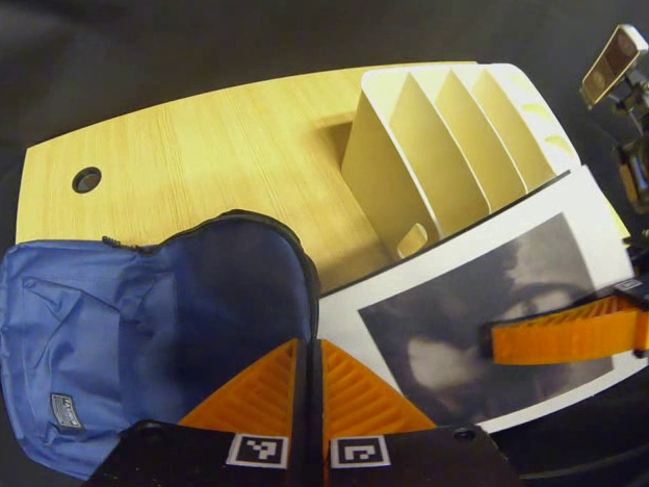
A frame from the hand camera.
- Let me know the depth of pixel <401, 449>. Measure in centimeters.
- About 7.0 centimeters.
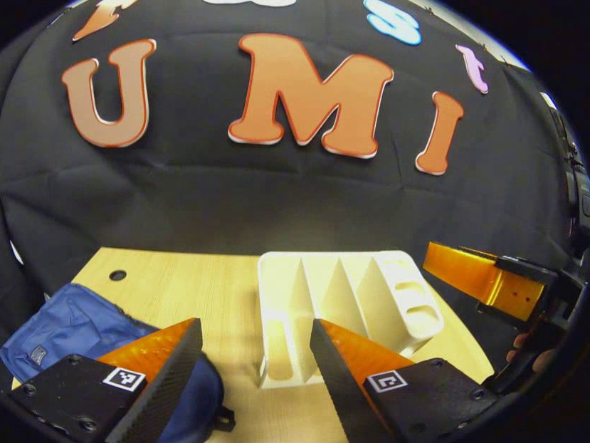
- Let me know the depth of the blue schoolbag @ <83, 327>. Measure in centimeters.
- About 22.4 centimeters.
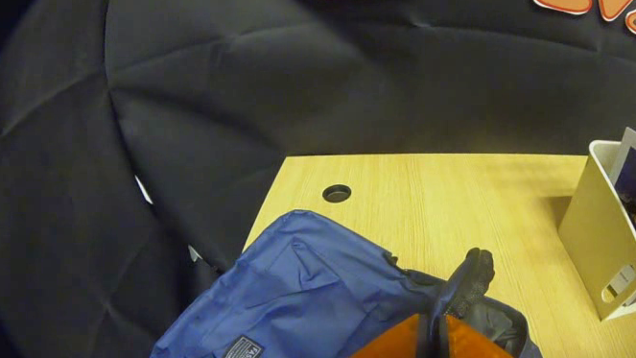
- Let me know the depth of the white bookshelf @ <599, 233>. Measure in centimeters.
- About 28.2 centimeters.
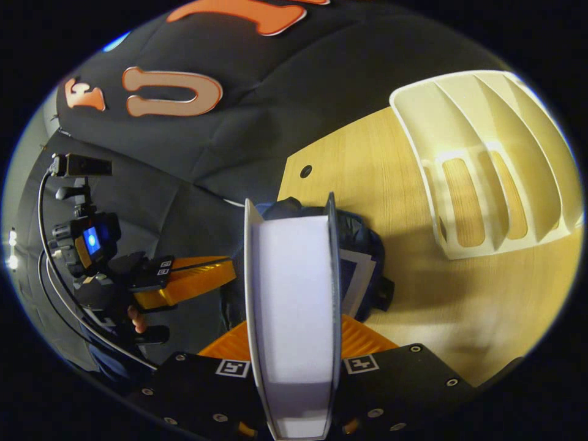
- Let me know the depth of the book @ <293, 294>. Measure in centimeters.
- About 8.2 centimeters.
